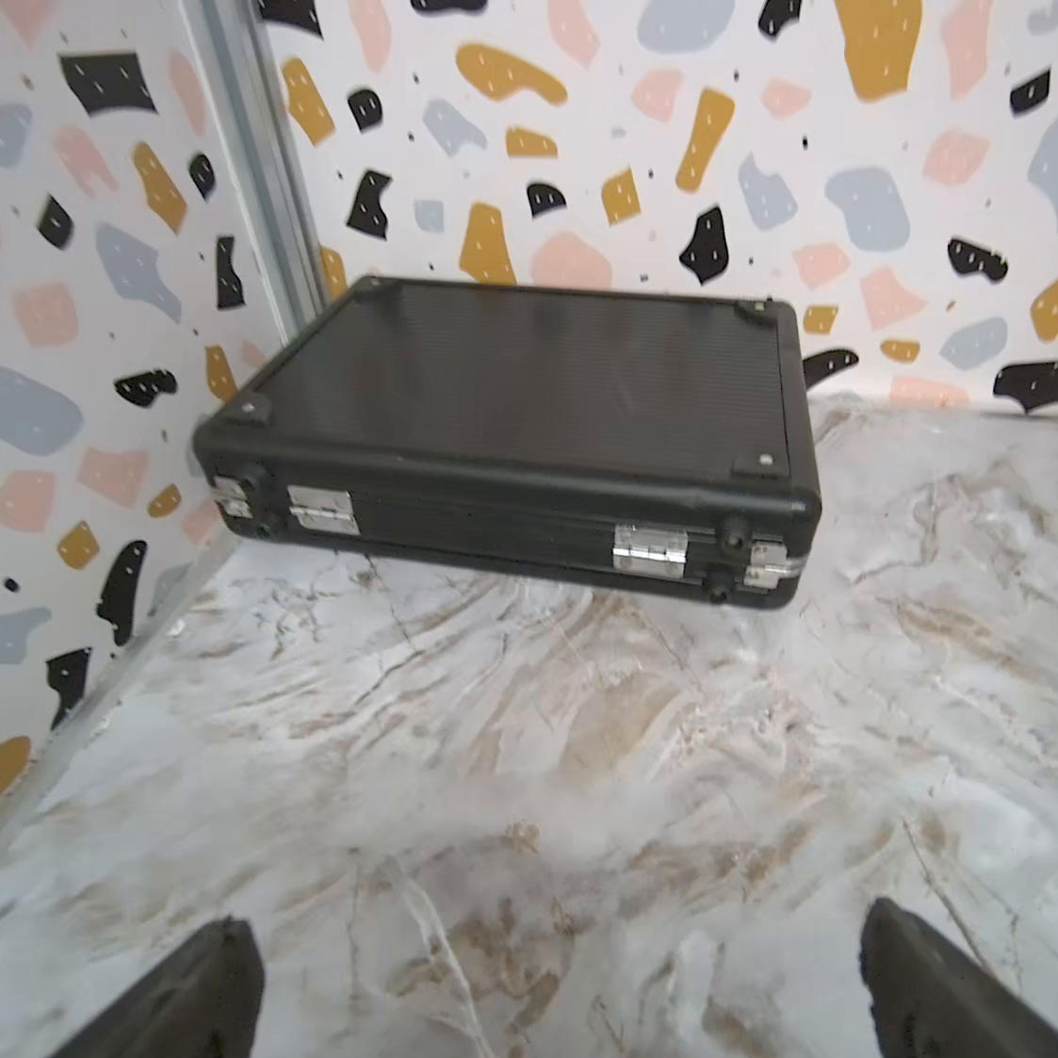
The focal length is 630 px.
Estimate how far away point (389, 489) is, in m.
0.292
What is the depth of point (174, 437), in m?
0.401
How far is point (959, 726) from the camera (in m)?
0.256
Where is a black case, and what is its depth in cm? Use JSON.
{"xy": [519, 430], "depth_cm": 29.5}
